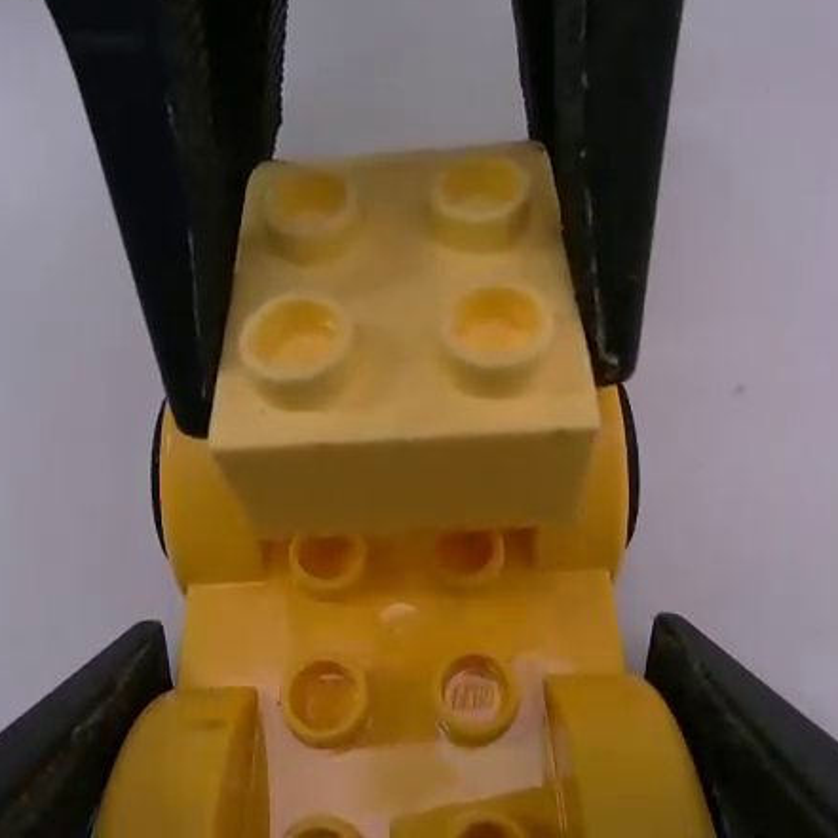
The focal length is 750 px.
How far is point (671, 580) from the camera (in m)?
0.111
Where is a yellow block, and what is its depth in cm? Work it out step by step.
Position in the image: (187, 780)
Edge pixels: (116, 762), (265, 762)
Size in pixels = 265 − 116 = 149 px
Actual size ≈ 1.4 cm
Depth = focal length × actual size ÷ size in pixels = 750 × 1.4 ÷ 149 = 7.0 cm
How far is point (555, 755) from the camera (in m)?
0.075
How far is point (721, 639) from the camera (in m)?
0.106
